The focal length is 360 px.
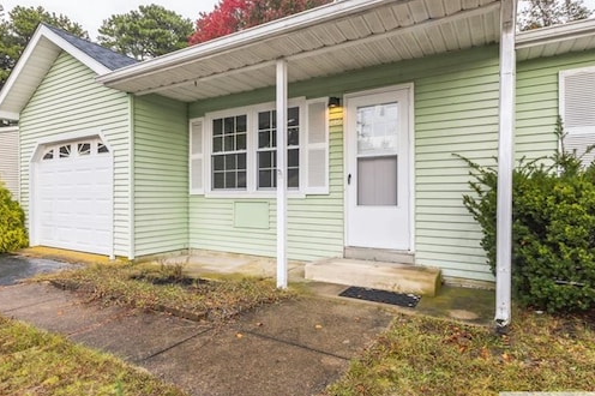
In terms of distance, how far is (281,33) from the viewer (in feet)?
12.3

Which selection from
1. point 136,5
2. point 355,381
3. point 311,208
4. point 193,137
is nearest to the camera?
point 355,381

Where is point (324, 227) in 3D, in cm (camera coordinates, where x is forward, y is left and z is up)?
(543, -39, -44)

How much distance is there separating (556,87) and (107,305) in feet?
18.0

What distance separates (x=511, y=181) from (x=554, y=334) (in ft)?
4.15

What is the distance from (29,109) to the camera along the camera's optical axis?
7.24m

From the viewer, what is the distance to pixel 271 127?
5.85 metres

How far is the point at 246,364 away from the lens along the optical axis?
2468 millimetres

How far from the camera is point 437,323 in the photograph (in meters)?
3.25

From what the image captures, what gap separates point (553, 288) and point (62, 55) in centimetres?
831

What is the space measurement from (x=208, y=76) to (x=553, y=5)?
13.3 metres

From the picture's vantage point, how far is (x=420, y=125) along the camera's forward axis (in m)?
4.79

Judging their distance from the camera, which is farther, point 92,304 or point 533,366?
point 92,304

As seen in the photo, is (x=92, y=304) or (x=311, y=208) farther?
(x=311, y=208)

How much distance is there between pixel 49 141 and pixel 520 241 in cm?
808

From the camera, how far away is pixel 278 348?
8.96 ft

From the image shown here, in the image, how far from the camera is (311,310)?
142 inches

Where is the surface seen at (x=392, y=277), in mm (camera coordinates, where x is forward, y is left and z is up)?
(4254, -1084, -918)

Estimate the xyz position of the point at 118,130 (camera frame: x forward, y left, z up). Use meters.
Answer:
(5.88, 3.10, 1.17)

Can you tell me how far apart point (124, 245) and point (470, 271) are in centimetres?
518

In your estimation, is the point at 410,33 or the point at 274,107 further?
the point at 274,107

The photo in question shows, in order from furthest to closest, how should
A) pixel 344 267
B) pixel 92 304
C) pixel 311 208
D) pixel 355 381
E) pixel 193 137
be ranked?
1. pixel 193 137
2. pixel 311 208
3. pixel 344 267
4. pixel 92 304
5. pixel 355 381

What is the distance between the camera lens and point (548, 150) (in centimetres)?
429
